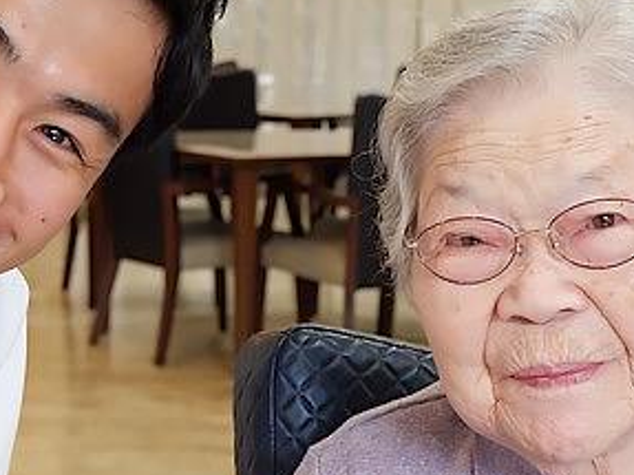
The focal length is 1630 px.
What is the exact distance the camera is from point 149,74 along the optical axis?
4.16ft

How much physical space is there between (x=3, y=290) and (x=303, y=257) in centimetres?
466

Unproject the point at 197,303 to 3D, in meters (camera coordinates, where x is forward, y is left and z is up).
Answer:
(7.79, 0.57, -0.32)

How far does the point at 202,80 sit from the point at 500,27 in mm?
274

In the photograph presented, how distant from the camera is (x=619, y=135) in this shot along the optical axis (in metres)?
1.42

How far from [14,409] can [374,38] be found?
36.3 feet

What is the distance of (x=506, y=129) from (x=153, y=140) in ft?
1.00

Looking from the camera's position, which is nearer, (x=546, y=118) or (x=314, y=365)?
(x=546, y=118)

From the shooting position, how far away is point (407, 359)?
1.76 meters

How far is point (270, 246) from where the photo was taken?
6.37 meters

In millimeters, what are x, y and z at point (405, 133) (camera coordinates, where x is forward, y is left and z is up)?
(1501, -79, 94)

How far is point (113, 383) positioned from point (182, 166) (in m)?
1.20

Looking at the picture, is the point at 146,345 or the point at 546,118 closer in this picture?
the point at 546,118

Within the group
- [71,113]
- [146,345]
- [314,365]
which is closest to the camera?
[71,113]

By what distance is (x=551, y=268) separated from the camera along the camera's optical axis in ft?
4.62

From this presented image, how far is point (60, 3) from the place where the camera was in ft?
3.89

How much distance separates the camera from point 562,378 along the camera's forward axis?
1.41 meters

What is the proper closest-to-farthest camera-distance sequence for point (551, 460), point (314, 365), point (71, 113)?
point (71, 113) → point (551, 460) → point (314, 365)

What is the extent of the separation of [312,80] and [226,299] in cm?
523

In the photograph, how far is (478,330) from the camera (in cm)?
144

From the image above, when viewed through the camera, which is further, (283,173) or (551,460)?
(283,173)

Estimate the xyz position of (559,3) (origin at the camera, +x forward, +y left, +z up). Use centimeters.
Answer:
(145, -21, 20)

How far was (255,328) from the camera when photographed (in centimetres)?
630
